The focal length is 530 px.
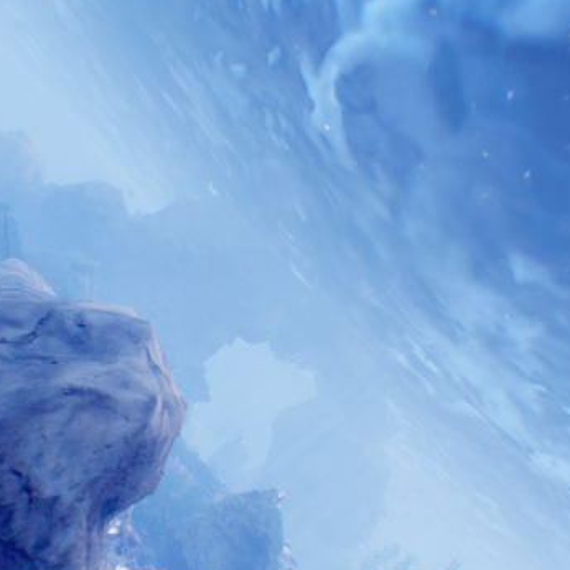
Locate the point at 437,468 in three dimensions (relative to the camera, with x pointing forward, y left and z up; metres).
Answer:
(40.68, -11.20, -14.06)

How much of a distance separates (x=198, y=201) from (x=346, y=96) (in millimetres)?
18201

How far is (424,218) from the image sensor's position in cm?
1516

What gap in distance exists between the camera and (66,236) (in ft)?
88.9

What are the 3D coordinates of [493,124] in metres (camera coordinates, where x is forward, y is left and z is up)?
(10.81, -3.65, 2.81)

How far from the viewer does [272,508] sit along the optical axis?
14.9 meters

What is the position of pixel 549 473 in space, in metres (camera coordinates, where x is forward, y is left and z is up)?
(22.21, -10.32, -7.67)

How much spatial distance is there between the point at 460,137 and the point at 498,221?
2223 mm

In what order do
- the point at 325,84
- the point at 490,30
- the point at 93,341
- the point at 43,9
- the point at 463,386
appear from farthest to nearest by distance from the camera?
the point at 43,9 → the point at 463,386 → the point at 325,84 → the point at 490,30 → the point at 93,341

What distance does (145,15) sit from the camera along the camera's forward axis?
65.1ft

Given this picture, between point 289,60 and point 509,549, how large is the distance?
4150 centimetres

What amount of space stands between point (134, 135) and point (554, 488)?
32579 millimetres

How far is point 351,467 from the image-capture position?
3673cm

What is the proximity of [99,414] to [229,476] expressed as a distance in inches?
1364

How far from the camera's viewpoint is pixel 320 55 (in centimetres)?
1336

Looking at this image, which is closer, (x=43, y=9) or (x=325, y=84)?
(x=325, y=84)

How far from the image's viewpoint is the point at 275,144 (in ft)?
63.1

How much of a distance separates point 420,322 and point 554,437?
5820 mm

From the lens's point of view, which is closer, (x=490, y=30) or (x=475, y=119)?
(x=490, y=30)

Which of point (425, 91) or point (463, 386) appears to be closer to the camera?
point (425, 91)

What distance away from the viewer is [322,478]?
3644 cm

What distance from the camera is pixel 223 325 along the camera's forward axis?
31297 mm

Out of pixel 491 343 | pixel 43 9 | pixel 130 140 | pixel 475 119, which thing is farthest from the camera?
pixel 130 140
